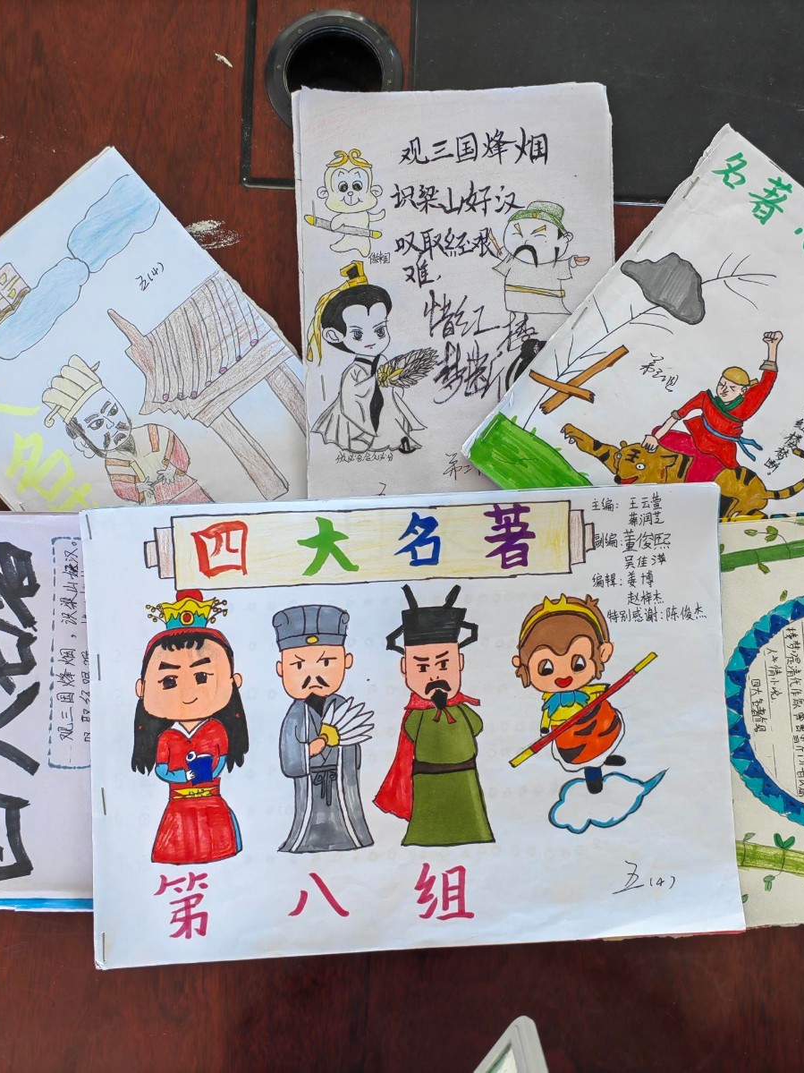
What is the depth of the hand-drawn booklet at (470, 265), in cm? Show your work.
Opposite edges: (452, 90), (452, 490)
Actual span ≈ 19.0 cm
Span in the image = 490 - 90 = 400 px
Focal length ≈ 1120 px
Depth = focal length * actual span / span in the image = 1120 * 19.0 / 400 = 53.2 cm
